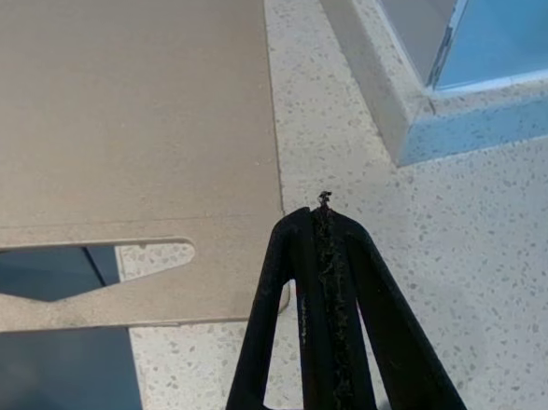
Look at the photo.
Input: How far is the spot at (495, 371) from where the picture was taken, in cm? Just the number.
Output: 30.0
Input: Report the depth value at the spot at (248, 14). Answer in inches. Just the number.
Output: 16.5
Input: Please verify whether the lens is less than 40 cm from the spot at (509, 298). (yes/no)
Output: yes
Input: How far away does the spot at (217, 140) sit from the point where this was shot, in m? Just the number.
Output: 0.366
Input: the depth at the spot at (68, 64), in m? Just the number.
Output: 0.392
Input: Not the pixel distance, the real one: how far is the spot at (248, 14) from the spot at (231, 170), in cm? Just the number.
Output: 12.6
